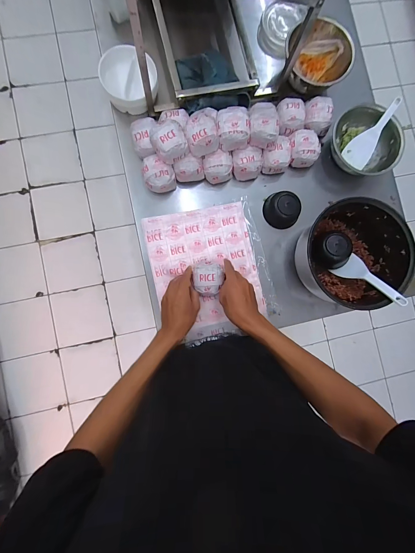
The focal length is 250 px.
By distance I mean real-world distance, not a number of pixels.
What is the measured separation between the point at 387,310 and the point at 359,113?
4.190 ft

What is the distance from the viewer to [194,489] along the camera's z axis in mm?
436

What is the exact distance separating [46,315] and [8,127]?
41.54 inches

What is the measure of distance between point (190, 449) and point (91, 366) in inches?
42.51

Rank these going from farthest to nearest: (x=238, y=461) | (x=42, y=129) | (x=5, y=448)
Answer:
(x=42, y=129) > (x=5, y=448) > (x=238, y=461)

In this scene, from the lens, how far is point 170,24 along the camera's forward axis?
0.638m

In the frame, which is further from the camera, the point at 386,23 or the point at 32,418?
the point at 386,23

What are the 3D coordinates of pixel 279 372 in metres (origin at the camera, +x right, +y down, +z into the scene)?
(0.138, 0.185, 0.488)

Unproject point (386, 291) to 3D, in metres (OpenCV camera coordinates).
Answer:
(0.377, 0.031, 0.534)

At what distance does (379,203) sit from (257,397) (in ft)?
1.547

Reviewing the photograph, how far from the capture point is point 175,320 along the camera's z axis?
0.509m

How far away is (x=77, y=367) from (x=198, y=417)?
110.2 centimetres

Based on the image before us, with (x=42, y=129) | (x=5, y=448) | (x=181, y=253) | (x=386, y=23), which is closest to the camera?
(x=181, y=253)

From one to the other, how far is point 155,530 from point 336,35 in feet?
3.545

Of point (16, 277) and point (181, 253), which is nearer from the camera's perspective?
point (181, 253)

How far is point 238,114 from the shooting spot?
1.808ft

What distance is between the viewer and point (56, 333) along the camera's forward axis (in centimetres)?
134.2

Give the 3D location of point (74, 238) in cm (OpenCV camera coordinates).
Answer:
(-73.0, -20.8, 139.4)

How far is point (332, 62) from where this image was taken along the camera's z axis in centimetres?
64.0

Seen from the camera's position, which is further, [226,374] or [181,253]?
[181,253]

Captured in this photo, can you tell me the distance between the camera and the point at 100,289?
1390 millimetres

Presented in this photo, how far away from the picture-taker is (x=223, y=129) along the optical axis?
55.6cm

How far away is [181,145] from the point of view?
21.51 inches
